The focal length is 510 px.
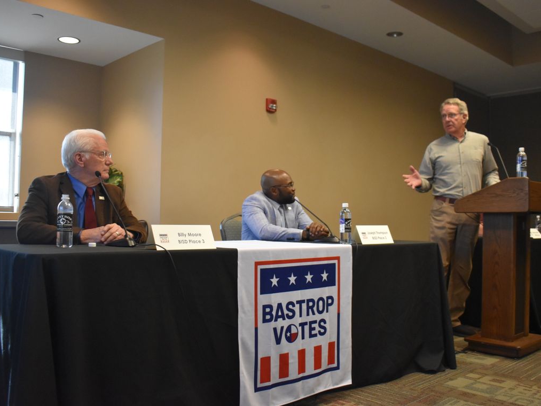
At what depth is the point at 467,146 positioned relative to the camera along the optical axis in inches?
141

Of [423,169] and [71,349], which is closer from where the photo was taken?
[71,349]

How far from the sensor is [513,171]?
7.70m

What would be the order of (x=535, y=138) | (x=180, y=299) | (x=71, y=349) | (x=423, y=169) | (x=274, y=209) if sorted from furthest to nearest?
(x=535, y=138) → (x=423, y=169) → (x=274, y=209) → (x=180, y=299) → (x=71, y=349)

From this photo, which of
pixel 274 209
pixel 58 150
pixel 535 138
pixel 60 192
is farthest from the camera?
pixel 535 138

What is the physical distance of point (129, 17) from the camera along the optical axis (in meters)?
3.93

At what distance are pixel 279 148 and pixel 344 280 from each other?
272 centimetres

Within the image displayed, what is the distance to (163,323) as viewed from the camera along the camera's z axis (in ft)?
5.47

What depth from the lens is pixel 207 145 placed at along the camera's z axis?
14.0 ft

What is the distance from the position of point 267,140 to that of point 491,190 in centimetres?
222

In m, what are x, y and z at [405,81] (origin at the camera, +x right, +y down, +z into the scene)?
(1.63, -1.47, 6.19)

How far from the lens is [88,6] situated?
375 cm

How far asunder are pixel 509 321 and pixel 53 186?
8.35 feet

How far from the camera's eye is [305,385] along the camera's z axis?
2039 millimetres

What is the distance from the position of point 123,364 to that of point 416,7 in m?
4.36

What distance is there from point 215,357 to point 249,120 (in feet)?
9.95

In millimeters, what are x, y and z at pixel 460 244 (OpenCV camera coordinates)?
(1308, 286, 3518)

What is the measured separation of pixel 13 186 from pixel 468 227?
12.3 feet

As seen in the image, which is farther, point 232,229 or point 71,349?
point 232,229

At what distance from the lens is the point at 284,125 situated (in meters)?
4.83

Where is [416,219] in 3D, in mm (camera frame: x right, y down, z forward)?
(1839, 212, 6443)

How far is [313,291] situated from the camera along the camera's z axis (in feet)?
6.88
